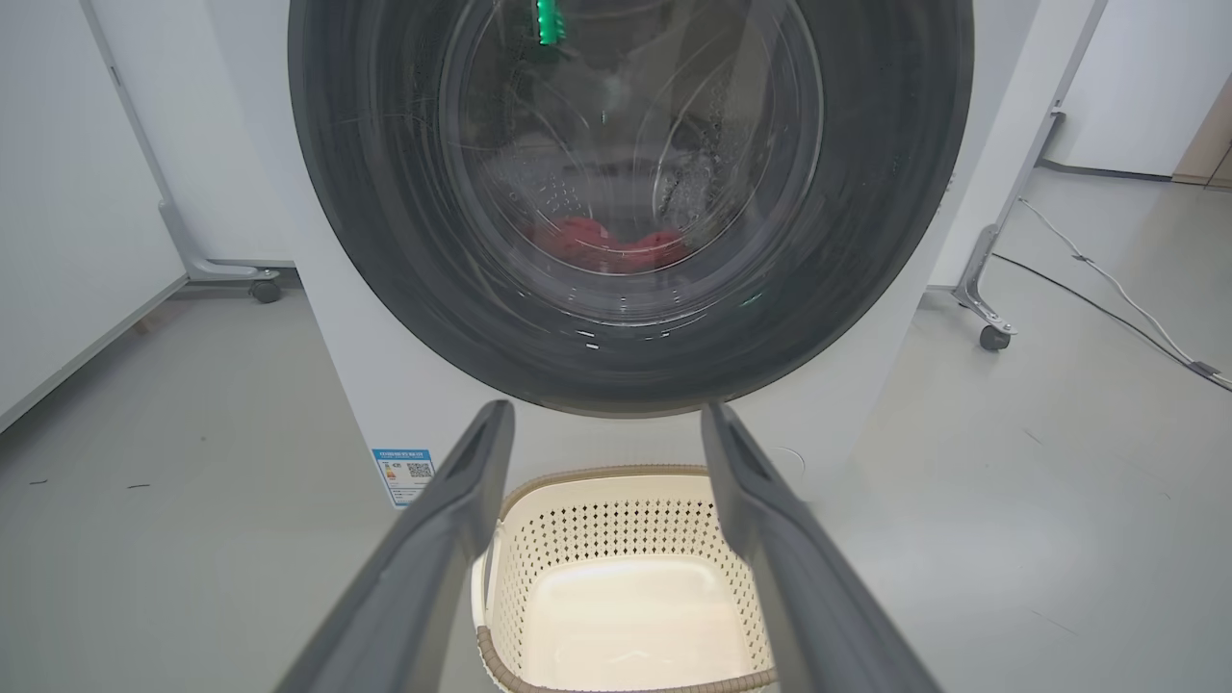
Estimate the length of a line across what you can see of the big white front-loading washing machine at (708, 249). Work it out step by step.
Actual size ~ 56.0 cm
Endpoints: (292, 249), (938, 249)
Apparent size = 938 - 292 = 646 px
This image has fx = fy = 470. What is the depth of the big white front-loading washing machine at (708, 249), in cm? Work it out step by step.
Distance from the camera = focal length * actual size / apparent size = 470 * 56.0 / 646 = 40.7 cm
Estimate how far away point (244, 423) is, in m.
0.747
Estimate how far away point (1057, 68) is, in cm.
80.4
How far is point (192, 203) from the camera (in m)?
0.953
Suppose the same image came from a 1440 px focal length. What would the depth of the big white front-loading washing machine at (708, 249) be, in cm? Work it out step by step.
Distance from the camera = focal length * actual size / apparent size = 1440 * 56.0 / 646 = 124.8 cm
